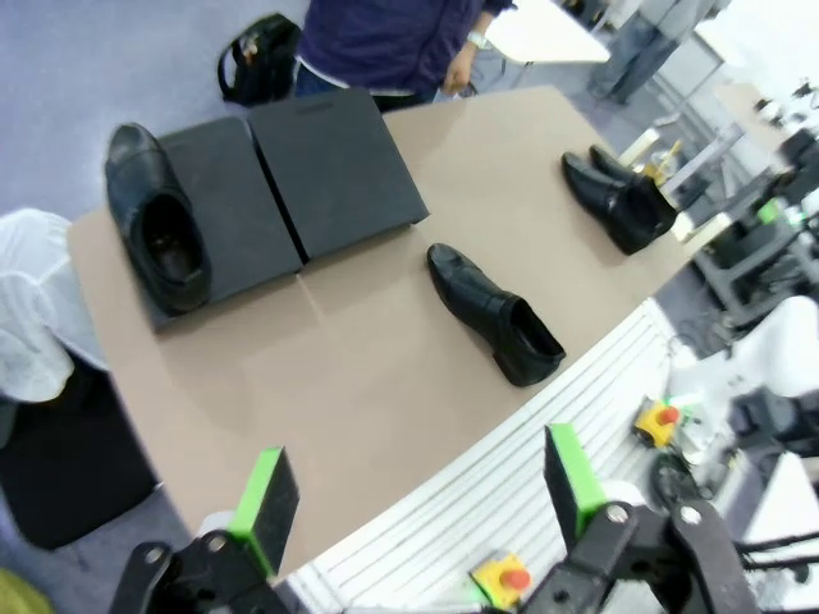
**If someone dragged the black bag seen at (262,50) to the shoe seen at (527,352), would that drag bring the object closer to the camera or farther from it?**
Closer

**which way must the black bag seen at (262,50) travel sideways to end up centred in the photo?**
Right

**If the black bag seen at (262,50) stays put, which way does the shoe go to reach it, right or left?**
Left

**Which way does the black bag seen at (262,50) have to go in the picture to reach the shoe? Up or down?**
Down

